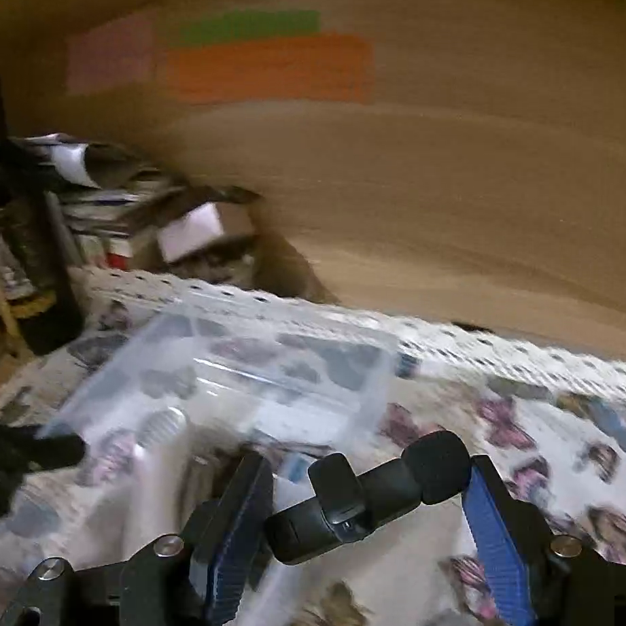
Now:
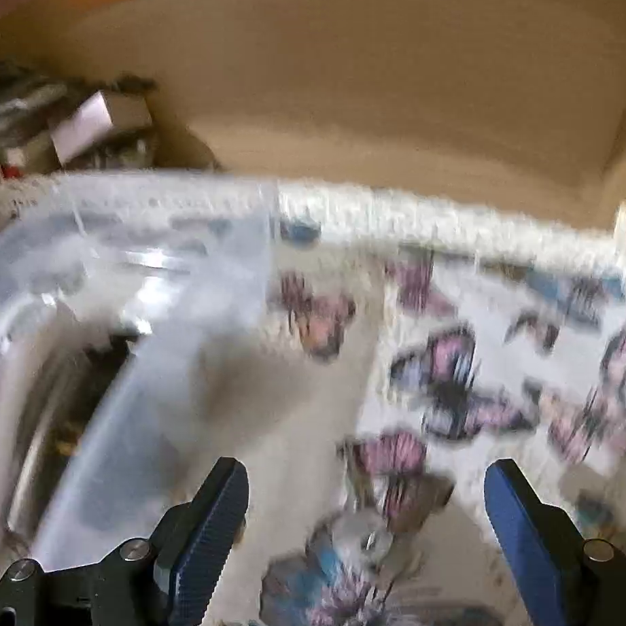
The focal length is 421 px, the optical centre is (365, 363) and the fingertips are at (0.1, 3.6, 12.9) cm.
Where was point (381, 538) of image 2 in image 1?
out of view
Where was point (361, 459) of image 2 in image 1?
[458, 570]
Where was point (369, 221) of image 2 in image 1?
[461, 354]
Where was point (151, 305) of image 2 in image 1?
[266, 420]
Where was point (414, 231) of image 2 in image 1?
[500, 365]
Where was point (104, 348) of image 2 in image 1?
[229, 459]
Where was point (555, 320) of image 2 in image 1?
[616, 447]
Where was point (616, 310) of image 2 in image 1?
out of view
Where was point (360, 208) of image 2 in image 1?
[453, 342]
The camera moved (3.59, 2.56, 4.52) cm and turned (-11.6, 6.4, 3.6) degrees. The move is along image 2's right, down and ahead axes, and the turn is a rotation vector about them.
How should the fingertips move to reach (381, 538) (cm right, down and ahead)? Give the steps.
Same point in image 1: out of view, so can't triangulate
Estimated depth ≈ 16.7 cm
Right of the camera ≈ 0.7 cm
Down from the camera ≈ 7.4 cm
From the fingertips = (right, down, depth) - fingertips = (0.7, 7.4, 16.7) - (0.1, 3.6, 12.9) = (0.6, 3.8, 3.8) cm
Between the fingers? no
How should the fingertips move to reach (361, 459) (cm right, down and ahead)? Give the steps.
Same point in image 1: (458, 570)
Lens distortion: too large to triangulate
Estimated depth ≈ 19.1 cm
Right of the camera = (x - centre x) · depth / focal length = (361 - 365) · 19.1 / 421 = -0.2 cm
Down from the camera = (y - centre y) · depth / focal length = (459 - 363) · 19.1 / 421 = 4.4 cm
From the fingertips = (right, down, depth) - fingertips = (-0.2, 4.4, 19.1) - (0.1, 3.6, 12.9) = (-0.3, 0.8, 6.2) cm
Between the fingers? no
